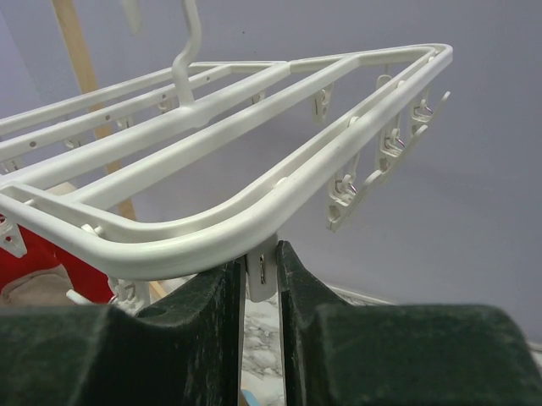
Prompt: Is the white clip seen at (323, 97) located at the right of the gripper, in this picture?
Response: Yes

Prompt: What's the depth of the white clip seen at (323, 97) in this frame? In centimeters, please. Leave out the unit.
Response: 29.2

